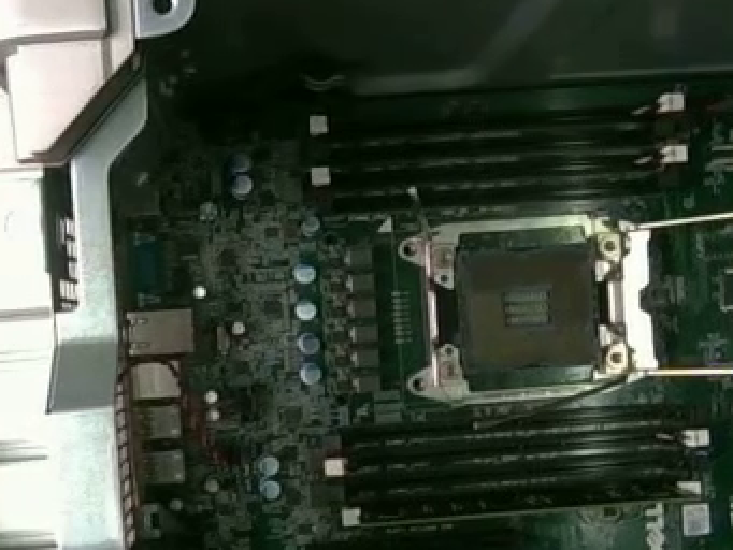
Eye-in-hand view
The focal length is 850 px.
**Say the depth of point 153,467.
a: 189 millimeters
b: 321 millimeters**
b

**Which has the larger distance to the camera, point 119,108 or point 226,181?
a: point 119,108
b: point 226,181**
b

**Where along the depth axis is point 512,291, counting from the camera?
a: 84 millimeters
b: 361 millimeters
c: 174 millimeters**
b

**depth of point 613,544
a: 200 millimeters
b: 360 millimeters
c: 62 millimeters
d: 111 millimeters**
b

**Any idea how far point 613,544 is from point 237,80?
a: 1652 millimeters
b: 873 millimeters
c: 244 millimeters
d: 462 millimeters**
c

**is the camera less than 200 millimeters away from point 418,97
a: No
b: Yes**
a

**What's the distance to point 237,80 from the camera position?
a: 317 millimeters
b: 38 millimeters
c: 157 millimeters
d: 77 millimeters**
a

